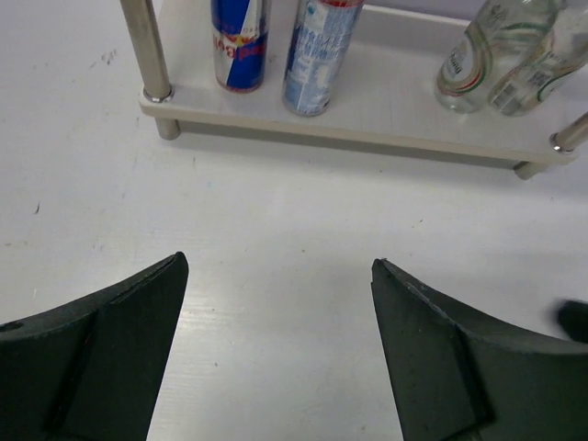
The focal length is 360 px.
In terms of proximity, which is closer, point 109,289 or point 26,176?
point 109,289

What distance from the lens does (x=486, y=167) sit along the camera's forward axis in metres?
0.47

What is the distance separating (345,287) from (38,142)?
37.3cm

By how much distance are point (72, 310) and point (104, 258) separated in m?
0.30

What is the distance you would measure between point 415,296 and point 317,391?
0.28 metres

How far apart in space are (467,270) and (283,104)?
10.98 inches

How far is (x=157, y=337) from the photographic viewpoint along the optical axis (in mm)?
118

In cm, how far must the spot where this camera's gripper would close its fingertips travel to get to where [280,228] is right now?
24.8

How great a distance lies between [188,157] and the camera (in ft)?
1.36

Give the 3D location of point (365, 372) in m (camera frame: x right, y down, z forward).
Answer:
(0.071, 0.147, 0.351)

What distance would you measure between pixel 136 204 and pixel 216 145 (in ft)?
0.37

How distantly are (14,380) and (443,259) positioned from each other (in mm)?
416

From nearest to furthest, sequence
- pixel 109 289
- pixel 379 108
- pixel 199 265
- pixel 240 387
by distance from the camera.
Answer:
pixel 109 289 → pixel 240 387 → pixel 199 265 → pixel 379 108

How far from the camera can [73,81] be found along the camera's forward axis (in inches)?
16.97

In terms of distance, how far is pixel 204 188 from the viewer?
1.317 feet

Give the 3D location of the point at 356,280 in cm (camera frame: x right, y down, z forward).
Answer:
(6.9, 6.2, 38.6)

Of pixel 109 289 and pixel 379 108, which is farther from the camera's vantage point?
pixel 379 108

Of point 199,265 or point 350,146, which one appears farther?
point 350,146

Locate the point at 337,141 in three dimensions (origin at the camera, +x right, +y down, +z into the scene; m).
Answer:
(0.057, -0.102, 0.453)

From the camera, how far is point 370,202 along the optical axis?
42.6 centimetres

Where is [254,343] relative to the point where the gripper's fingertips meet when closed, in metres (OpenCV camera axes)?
(-0.030, 0.098, 0.197)

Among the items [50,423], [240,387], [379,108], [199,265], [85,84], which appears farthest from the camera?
[85,84]

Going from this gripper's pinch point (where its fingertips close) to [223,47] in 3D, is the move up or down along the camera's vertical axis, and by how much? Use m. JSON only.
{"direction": "up", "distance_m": 0.179}

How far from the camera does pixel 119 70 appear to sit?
1.467 feet

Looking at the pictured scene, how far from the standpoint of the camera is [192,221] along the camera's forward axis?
384mm

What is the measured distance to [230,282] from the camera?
1.199 ft

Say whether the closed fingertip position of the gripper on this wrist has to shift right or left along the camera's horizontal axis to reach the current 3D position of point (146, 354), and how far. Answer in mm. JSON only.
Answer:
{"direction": "left", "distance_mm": 39}
